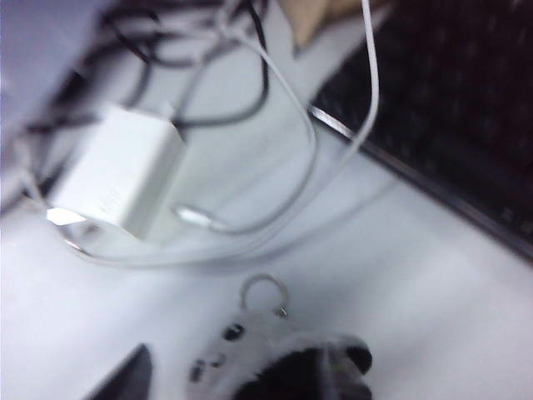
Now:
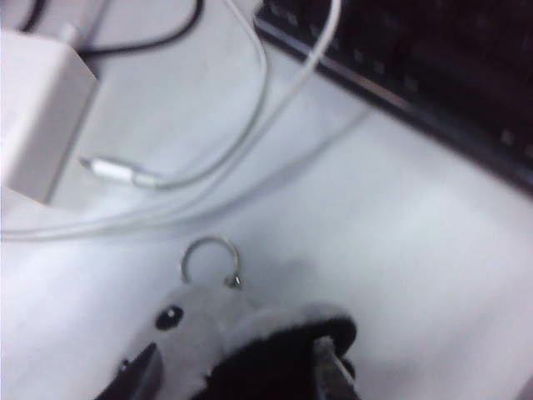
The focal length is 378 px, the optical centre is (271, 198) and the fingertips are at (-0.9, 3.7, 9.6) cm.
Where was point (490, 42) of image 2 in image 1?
[494, 139]
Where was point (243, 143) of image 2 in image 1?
[295, 202]
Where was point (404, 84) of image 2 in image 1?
[425, 165]
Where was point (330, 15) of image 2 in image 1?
[370, 109]
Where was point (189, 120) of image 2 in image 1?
[253, 181]
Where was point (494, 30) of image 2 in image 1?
[498, 130]
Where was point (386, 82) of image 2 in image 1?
[411, 162]
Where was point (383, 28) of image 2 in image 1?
[410, 123]
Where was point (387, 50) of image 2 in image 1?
[413, 139]
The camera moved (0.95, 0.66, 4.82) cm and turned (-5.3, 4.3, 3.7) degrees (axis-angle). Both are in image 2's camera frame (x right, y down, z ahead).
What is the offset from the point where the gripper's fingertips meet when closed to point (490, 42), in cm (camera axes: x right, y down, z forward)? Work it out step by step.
In image 1: (494, 139)
Lens distortion: small
Corrected for the turn = (494, 139) rotated by (5.3, -4.3, -3.7) degrees = (456, 92)
Shift in y = 92 - 42 = 50 px
Pixels from centre = 92 - 198 = -106 px
Depth = (focal length * move down - pixels from centre * move ahead) / shift = (378 * 0.66 - (-106) * 4.82) / 50 = (249.48 - (-510.92)) / 50 = 760.4 / 50 = 15.2 cm
Right of the camera = (x - centre x) * depth / focal length = (490 - 271) * 15.2 / 378 = 8.8 cm
Down from the camera = (y - centre y) * depth / focal length = (42 - 198) * 15.2 / 378 = -6.3 cm
Offset = (right, down, depth) - fingertips = (8.8, -6.3, 15.2) - (-0.9, 3.7, 9.6) = (9.7, -10.0, 5.6) cm
Between the fingers? no
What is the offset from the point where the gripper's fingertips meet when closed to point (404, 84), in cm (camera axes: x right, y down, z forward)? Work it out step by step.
In image 1: (425, 165)
Lens distortion: small
Corrected for the turn = (425, 165) rotated by (5.3, -4.3, -3.7) degrees = (391, 122)
Shift in y = 122 - 84 = 38 px
Pixels from centre = 122 - 198 = -76 px
Depth = (focal length * move down - pixels from centre * move ahead) / shift = (378 * 0.66 - (-76) * 4.82) / 38 = (249.48 - (-366.32)) / 38 = 615.8 / 38 = 16.2 cm
Right of the camera = (x - centre x) * depth / focal length = (404 - 271) * 16.2 / 378 = 5.7 cm
Down from the camera = (y - centre y) * depth / focal length = (84 - 198) * 16.2 / 378 = -4.9 cm
Offset = (right, down, depth) - fingertips = (5.7, -4.9, 16.2) - (-0.9, 3.7, 9.6) = (6.6, -8.6, 6.6) cm
Between the fingers? no
